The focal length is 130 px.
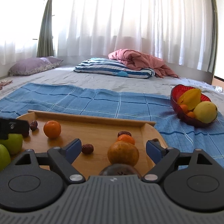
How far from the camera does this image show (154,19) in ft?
3.97

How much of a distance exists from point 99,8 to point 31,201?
1.79 metres

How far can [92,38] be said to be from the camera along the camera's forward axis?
4.670ft

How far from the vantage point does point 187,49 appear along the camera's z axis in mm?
1296

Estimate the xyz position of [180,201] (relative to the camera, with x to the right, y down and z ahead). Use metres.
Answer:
(0.028, 0.037, 0.037)

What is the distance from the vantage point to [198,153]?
2.94 inches

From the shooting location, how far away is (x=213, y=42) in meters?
1.14

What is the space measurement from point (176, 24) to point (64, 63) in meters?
1.58

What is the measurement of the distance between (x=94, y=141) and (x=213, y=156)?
30.1 cm

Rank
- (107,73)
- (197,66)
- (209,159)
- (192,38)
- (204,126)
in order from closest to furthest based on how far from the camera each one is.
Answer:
(209,159) < (204,126) < (107,73) < (192,38) < (197,66)

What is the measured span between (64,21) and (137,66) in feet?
4.03

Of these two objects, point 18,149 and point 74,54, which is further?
point 74,54

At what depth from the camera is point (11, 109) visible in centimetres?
36.3

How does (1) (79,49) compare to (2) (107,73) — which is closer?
(2) (107,73)

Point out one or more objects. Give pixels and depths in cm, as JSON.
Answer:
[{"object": "red bowl", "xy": [175, 101], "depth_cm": 41.1}, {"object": "large orange", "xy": [123, 153], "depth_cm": 19.2}, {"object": "date", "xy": [87, 148], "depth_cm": 23.5}, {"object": "tray", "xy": [98, 119], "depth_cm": 33.7}]

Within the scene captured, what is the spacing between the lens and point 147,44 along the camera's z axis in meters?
1.40

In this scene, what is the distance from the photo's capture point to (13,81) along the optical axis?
812mm

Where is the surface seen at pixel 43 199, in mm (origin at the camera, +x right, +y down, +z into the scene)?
(-29, 36, 38)
